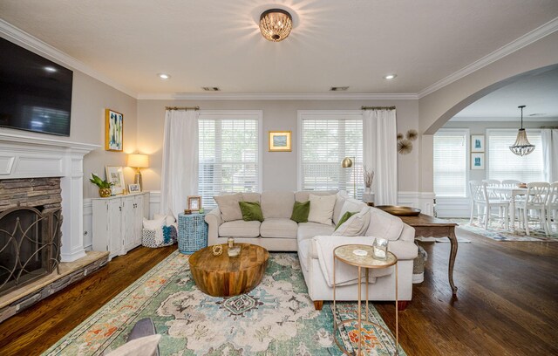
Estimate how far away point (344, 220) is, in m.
2.609
